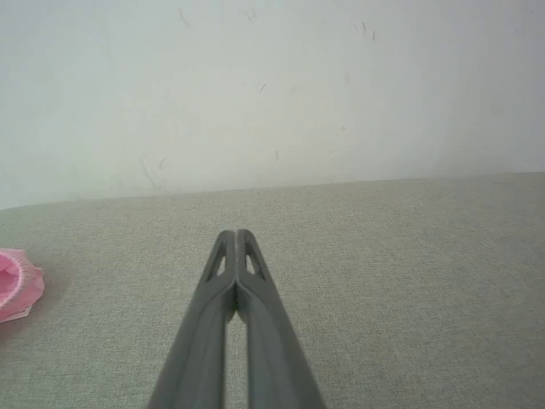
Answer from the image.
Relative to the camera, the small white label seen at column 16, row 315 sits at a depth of 0.23 metres.
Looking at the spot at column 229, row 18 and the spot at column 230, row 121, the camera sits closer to the spot at column 229, row 18.
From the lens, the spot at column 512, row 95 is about 0.55 metres away.
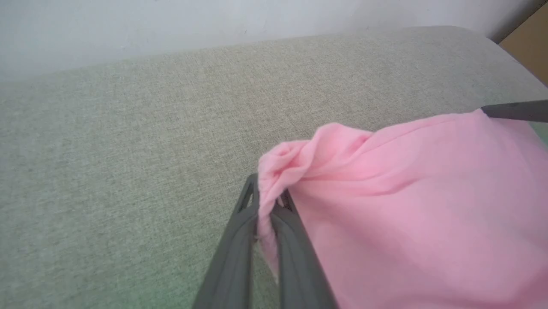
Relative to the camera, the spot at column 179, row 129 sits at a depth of 0.14 metres.
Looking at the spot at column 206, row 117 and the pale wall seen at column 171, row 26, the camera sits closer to the spot at column 206, row 117.
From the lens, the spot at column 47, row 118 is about 0.14 metres away.
